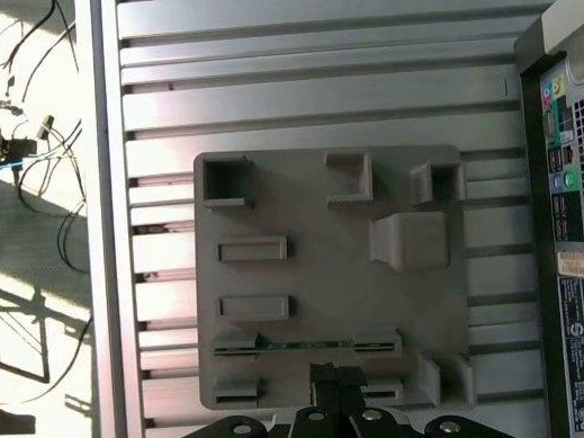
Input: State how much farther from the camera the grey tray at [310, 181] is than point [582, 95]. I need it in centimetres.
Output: Roughly 7.0 centimetres.
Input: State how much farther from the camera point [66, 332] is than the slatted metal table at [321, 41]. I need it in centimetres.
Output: Roughly 84.7 centimetres.
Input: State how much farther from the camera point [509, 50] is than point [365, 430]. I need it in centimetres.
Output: Roughly 25.5 centimetres.
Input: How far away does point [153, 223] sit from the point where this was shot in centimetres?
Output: Roughly 37.4 centimetres.
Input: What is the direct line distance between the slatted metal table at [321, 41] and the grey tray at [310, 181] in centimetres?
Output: Roughly 12.0 centimetres.
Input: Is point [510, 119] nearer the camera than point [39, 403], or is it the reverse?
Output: Point [510, 119].
